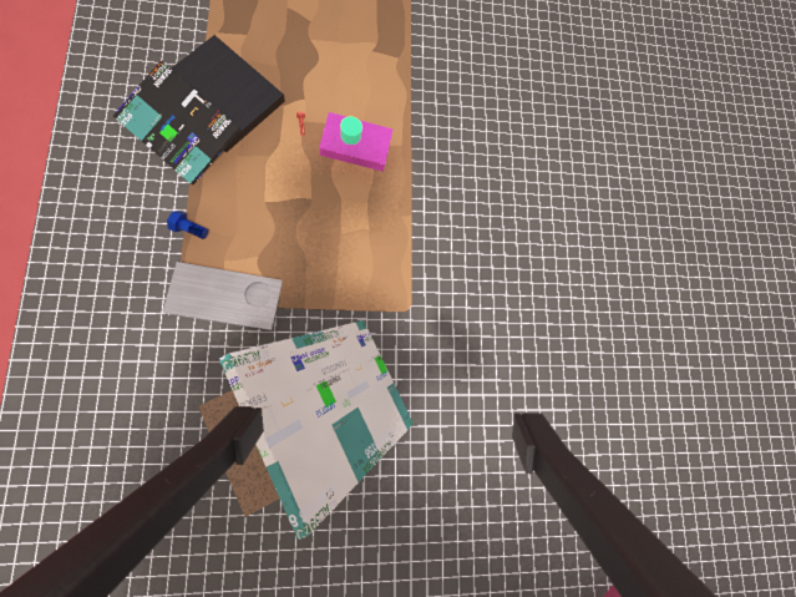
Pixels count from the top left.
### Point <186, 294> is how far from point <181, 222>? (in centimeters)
7.1 cm

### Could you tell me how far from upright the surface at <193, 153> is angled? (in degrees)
76°

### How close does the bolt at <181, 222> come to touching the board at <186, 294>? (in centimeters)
2.6 cm

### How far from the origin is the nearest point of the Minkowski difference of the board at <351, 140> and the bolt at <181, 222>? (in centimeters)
14.1 cm

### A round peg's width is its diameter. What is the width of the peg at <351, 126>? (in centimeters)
2.2 cm

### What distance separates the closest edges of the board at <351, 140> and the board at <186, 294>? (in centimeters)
14.6 cm

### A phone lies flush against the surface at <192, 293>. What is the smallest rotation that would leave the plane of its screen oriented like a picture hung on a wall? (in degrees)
90°

